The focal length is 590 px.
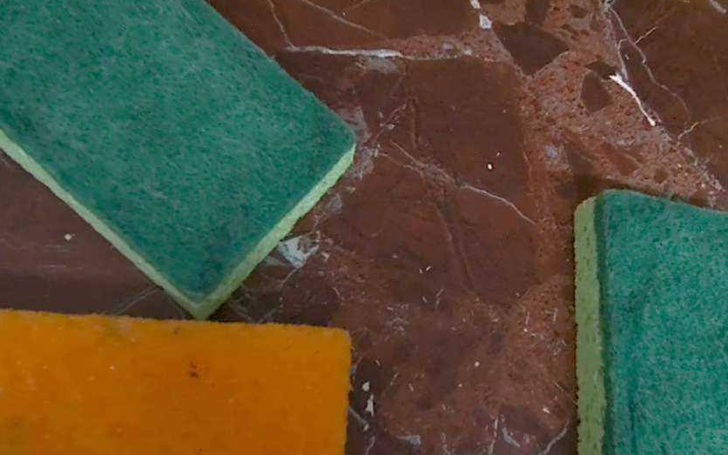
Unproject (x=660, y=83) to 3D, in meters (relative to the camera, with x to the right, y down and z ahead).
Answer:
(0.130, -0.059, 0.244)

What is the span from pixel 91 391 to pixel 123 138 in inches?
2.68

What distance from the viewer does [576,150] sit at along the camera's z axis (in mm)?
226

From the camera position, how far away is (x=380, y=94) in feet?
0.729

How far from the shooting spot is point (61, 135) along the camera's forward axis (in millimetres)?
182

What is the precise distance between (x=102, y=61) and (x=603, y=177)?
0.178m

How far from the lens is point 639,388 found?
6.87 inches

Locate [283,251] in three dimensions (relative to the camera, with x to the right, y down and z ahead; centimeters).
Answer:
(-2.5, 0.8, 19.7)

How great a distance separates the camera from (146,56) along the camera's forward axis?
0.635 ft

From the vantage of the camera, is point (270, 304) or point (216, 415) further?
point (270, 304)

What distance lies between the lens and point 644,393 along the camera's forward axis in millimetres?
174

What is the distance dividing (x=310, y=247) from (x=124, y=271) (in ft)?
0.183

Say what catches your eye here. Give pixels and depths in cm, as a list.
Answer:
- green-topped sponge [688, 381]: 17.7 cm

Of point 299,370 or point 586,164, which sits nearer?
point 299,370

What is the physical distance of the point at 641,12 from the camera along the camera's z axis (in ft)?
0.842

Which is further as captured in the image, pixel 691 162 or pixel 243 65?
pixel 691 162

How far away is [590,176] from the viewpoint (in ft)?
0.731

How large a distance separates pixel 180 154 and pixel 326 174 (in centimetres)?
4.3
